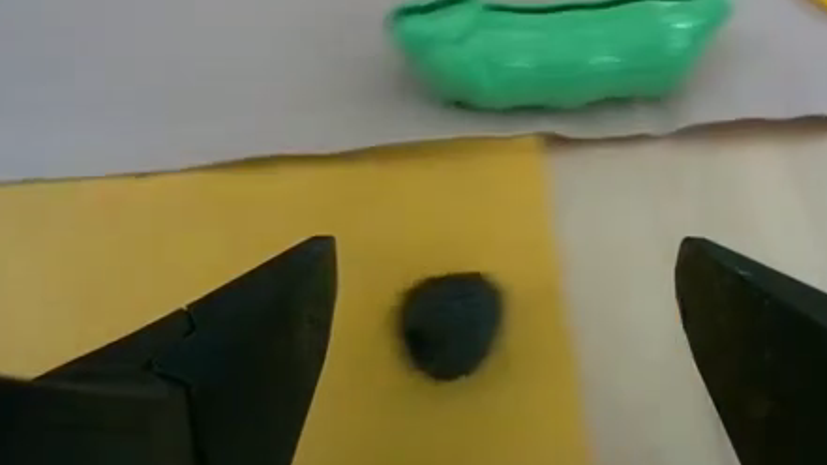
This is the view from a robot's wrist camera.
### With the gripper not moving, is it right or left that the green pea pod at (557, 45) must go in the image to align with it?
left

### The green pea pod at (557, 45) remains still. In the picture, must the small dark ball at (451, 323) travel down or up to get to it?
up

